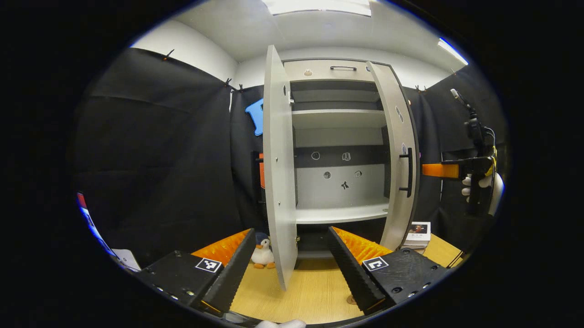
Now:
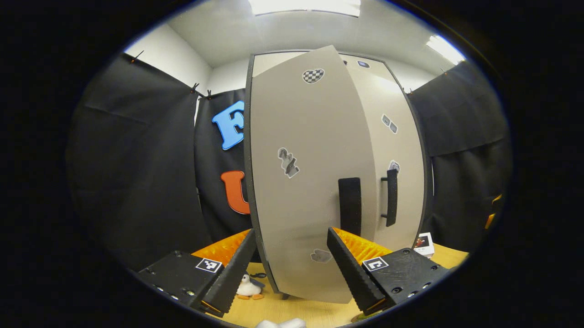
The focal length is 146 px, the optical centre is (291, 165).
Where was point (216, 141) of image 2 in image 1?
[248, 128]
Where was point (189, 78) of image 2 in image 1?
[219, 72]
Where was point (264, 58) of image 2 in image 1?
[292, 64]
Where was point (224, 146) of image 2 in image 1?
[256, 133]
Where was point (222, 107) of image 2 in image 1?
[254, 99]
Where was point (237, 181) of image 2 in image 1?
hidden
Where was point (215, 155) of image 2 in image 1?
[248, 140]
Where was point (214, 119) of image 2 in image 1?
[247, 109]
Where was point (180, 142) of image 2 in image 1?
[217, 129]
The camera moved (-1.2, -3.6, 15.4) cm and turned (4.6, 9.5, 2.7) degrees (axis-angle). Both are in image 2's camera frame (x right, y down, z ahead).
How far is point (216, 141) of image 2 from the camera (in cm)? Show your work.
Same point in image 1: (248, 128)
Lens distortion: too large to triangulate
Estimated depth ~ 90.3 cm
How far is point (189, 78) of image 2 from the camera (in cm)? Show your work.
Same point in image 1: (219, 72)
Lens distortion: too large to triangulate
Estimated depth ~ 104.6 cm
